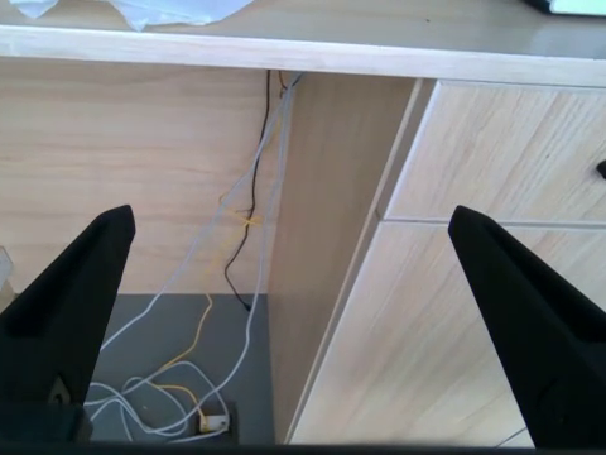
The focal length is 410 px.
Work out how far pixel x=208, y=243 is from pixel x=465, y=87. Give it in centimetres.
82.7
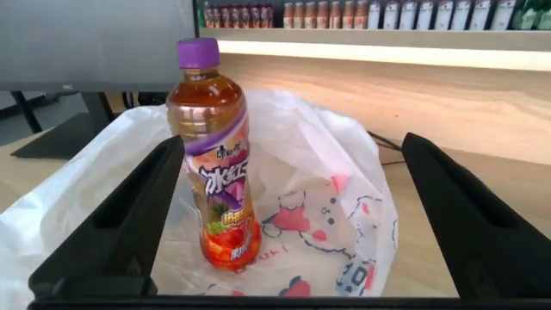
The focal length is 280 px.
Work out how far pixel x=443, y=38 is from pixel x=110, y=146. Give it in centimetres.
39.3
